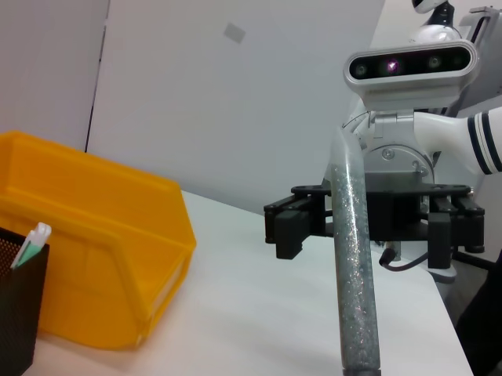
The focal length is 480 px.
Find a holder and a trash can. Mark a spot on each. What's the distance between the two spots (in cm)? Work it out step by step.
Holder: at (16, 314), depth ≈ 32.3 cm
Trash can: at (87, 251), depth ≈ 36.8 cm
Difference across the image ≈ 4.8 cm
Depth difference = 36.8 - 32.3 = 4.5 cm
Straight-line distance = sqrt(difference across the image^2 + depth difference^2) = sqrt(4.8^2 + 4.5^2) = 6.6 cm
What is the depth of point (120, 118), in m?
0.806
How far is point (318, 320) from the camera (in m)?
0.541
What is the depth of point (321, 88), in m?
0.748
